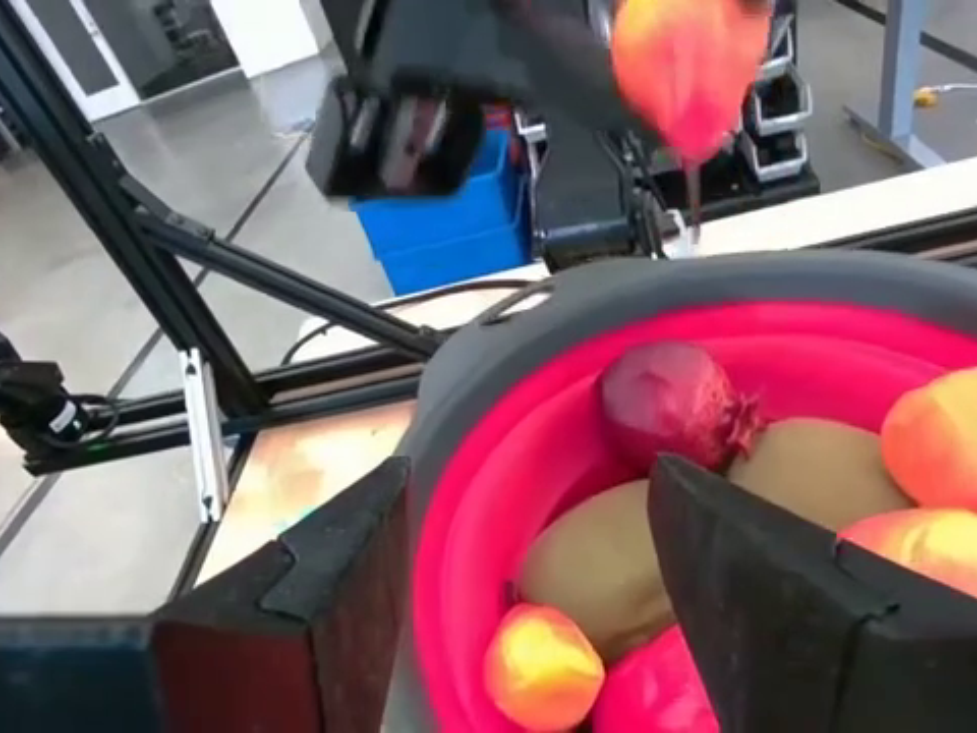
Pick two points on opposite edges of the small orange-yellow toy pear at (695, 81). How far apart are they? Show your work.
True size ≈ 2.5 cm
Opposite edges: (617, 81), (752, 81)
Apparent size = 752 - 617 = 135 px
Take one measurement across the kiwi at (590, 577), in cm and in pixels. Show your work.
True size ≈ 4.5 cm
Opposite edges: (576, 506), (608, 661)
Apparent size = √((608 - 576)² + (661 - 506)²) = 158 px
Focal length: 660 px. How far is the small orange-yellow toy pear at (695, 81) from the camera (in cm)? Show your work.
Depth = focal length · true size / apparent size = 660 · 2.5 / 135 = 12.2 cm
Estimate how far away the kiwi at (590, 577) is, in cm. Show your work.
Depth = focal length · true size / apparent size = 660 · 4.5 / 158 = 18.8 cm
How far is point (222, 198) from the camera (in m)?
3.844
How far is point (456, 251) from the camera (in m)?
2.186
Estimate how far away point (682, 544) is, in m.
0.092
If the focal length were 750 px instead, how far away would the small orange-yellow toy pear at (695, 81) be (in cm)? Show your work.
Depth = focal length · true size / apparent size = 750 · 2.5 / 135 = 13.9 cm
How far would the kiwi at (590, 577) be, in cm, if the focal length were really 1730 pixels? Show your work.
Depth = focal length · true size / apparent size = 1730 · 4.5 / 158 = 49.3 cm
